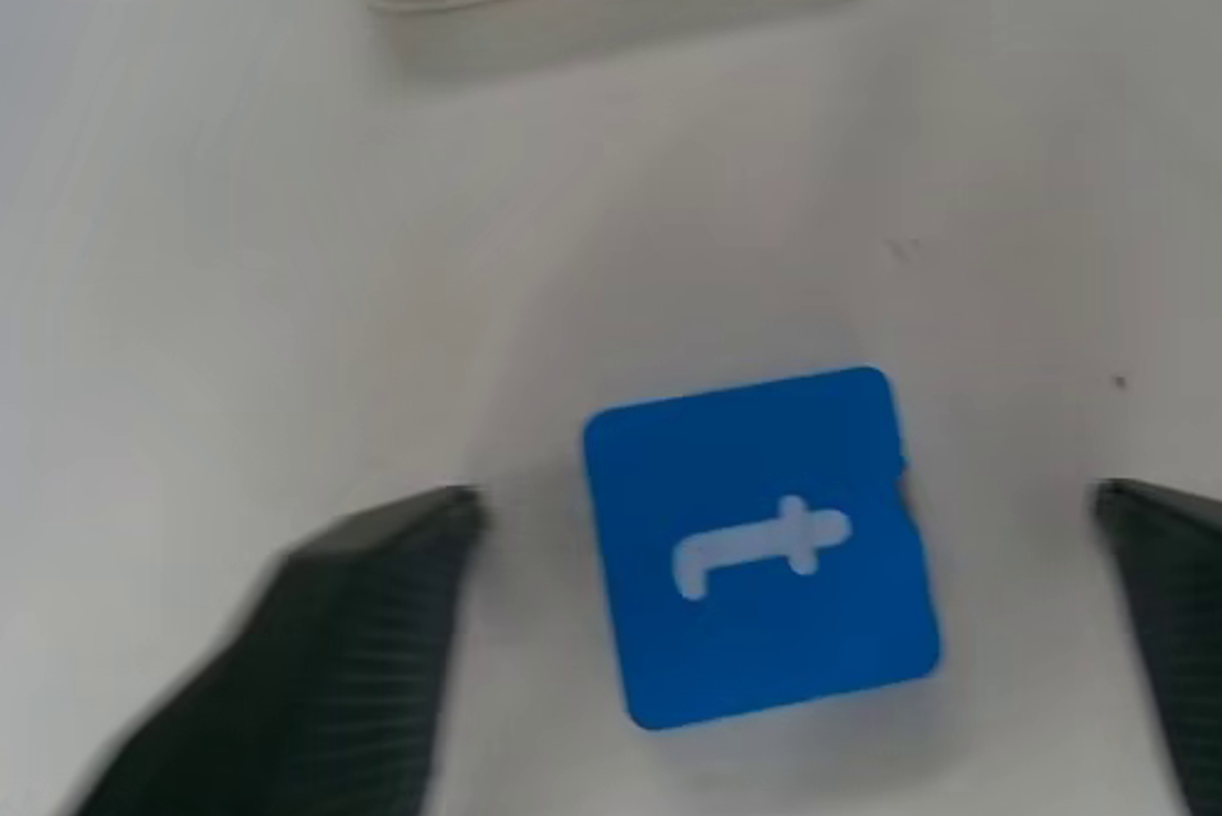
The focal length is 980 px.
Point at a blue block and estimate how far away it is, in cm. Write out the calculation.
Pixel: (757, 541)
Opposite edges: (728, 391), (790, 703)
Span in pixels = √((790 − 728)² + (703 − 391)²) = 318 px
Physical span ≈ 3.1 cm
Distance = focal length × physical span / span in pixels = 980 × 3.1 / 318 = 9.6 cm
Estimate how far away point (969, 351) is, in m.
0.10
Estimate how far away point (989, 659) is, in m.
0.10
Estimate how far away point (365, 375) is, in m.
0.10
